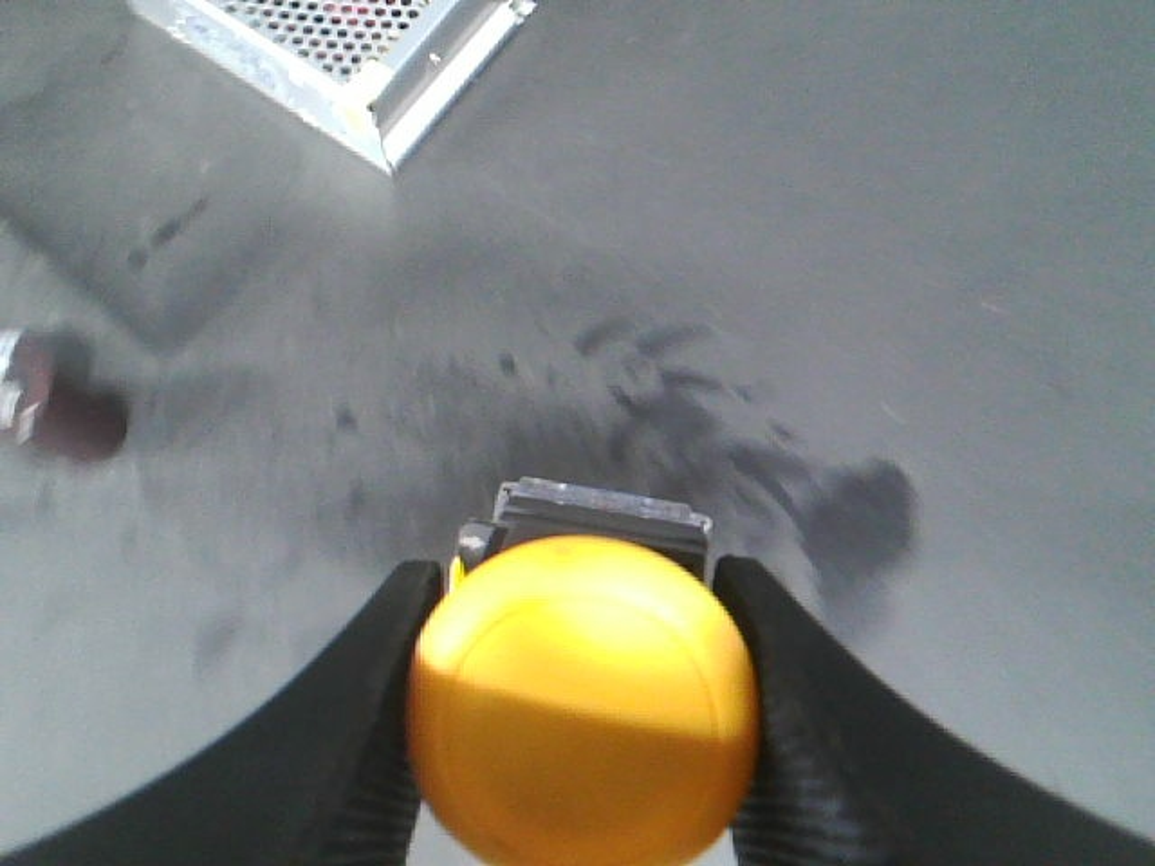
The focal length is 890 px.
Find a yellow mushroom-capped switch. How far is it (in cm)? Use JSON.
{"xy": [583, 693], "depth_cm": 8.7}
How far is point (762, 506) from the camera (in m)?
0.31
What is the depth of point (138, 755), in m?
0.28
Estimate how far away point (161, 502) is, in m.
0.30
